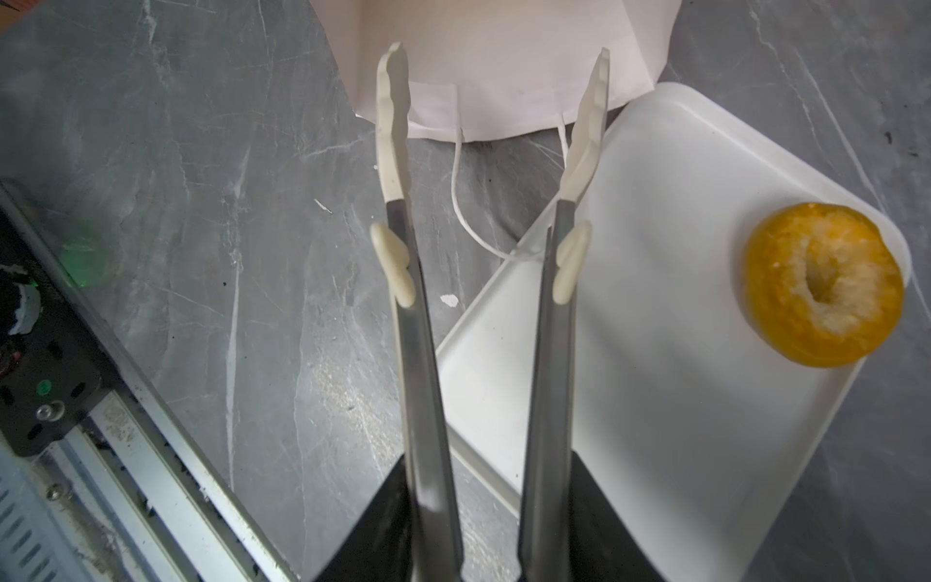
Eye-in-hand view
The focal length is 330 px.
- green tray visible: No.
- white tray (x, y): (x=681, y=352)
